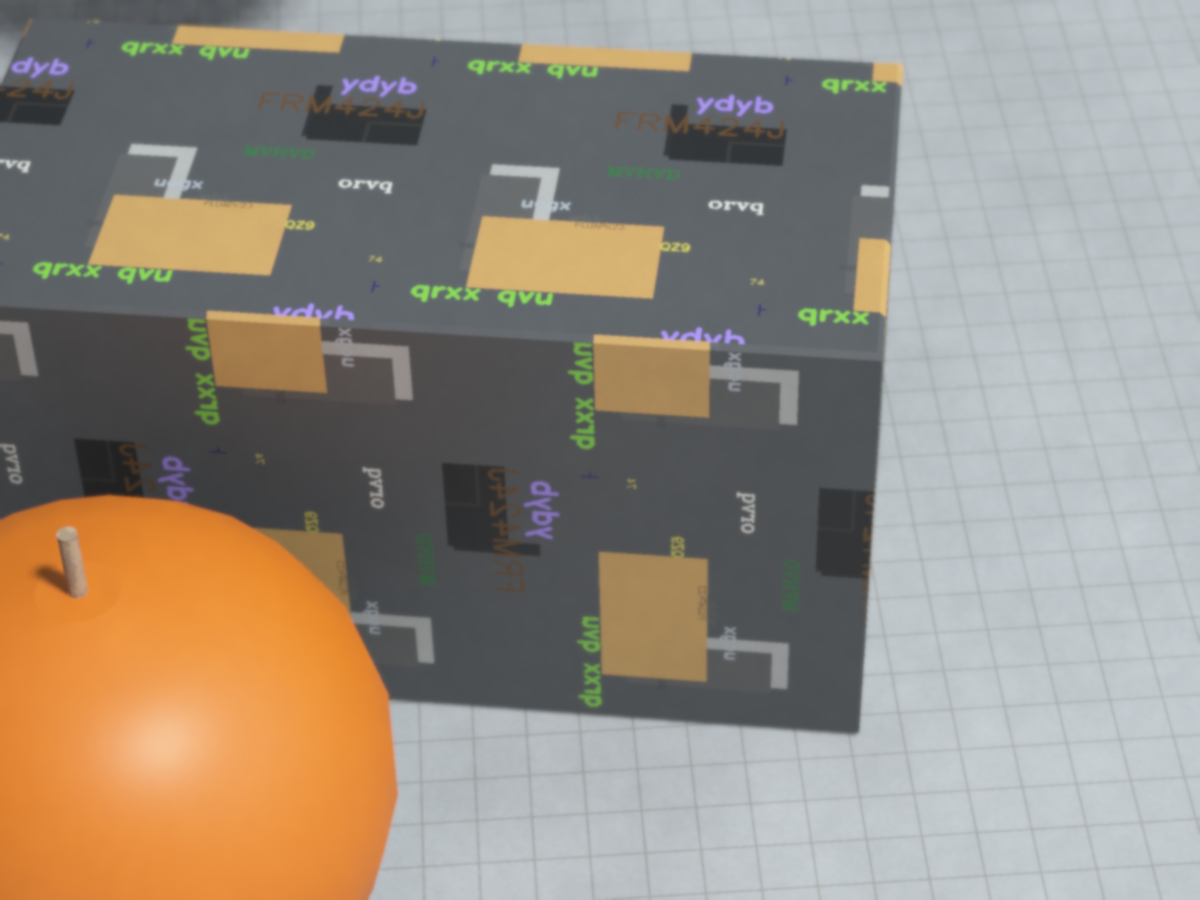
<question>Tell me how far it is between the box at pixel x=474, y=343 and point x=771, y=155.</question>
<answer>56 millimeters.</answer>
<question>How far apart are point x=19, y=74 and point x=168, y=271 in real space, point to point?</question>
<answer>54 millimeters.</answer>
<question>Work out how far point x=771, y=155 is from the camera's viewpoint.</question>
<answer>428 millimeters.</answer>
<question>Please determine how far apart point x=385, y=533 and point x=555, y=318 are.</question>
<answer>47 millimeters.</answer>
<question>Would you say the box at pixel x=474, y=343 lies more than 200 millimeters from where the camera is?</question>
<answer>Yes.</answer>
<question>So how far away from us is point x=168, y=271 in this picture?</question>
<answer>411 millimeters.</answer>
